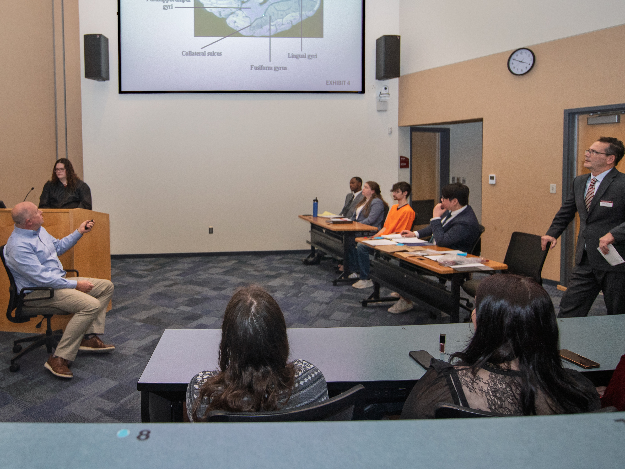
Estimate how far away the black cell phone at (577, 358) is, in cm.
163.4
